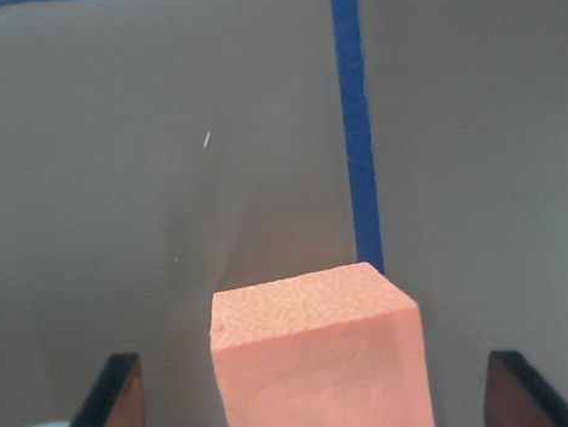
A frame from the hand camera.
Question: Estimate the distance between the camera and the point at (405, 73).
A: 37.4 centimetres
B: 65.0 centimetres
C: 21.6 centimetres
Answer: C: 21.6 centimetres

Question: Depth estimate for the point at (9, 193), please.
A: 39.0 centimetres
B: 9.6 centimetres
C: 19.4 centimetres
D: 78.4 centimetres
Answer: C: 19.4 centimetres

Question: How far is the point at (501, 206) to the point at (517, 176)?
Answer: 1.3 centimetres

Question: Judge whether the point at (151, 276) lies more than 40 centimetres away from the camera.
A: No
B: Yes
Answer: A: No

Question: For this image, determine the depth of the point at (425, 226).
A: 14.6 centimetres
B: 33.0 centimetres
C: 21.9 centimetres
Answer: C: 21.9 centimetres

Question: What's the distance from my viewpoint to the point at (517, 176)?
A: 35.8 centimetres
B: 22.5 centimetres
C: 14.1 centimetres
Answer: B: 22.5 centimetres

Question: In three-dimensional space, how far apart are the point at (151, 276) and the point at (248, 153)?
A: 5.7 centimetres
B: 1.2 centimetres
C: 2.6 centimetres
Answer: A: 5.7 centimetres

